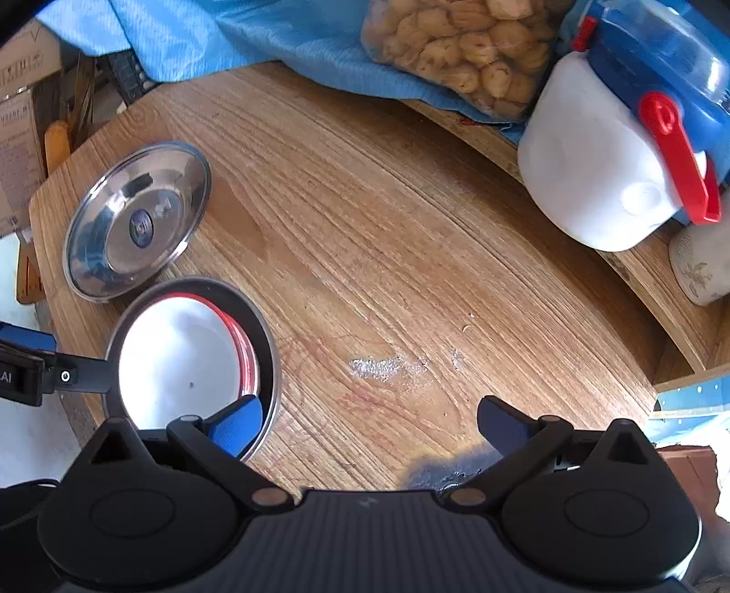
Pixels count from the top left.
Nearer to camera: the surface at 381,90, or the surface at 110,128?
the surface at 381,90

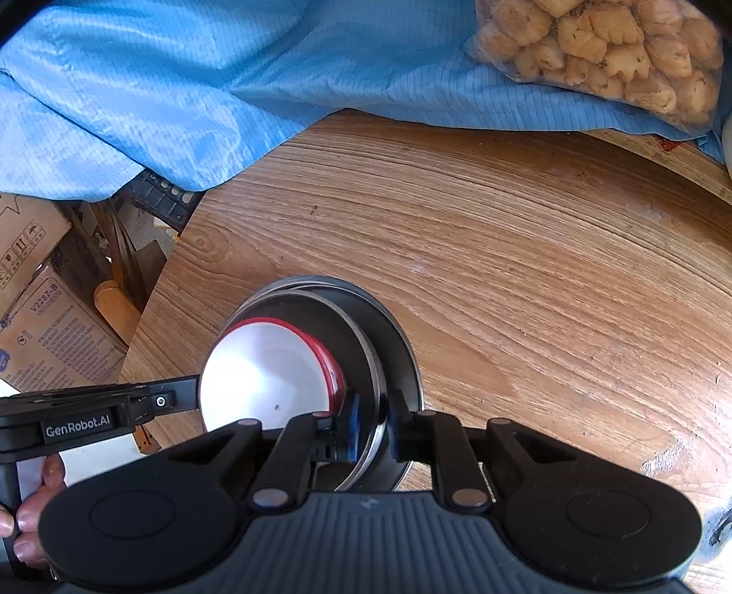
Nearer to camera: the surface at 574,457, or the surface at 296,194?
the surface at 574,457

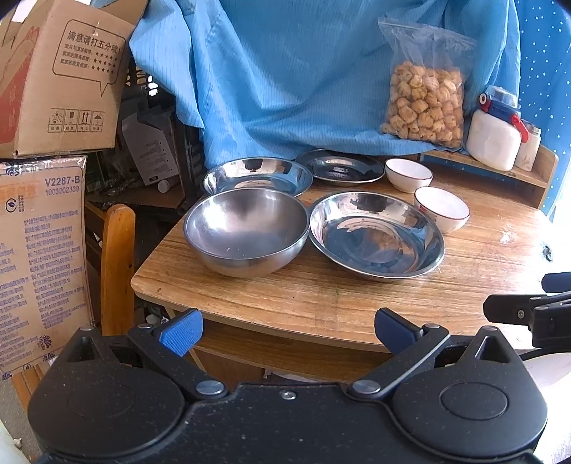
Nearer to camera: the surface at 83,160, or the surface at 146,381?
the surface at 146,381

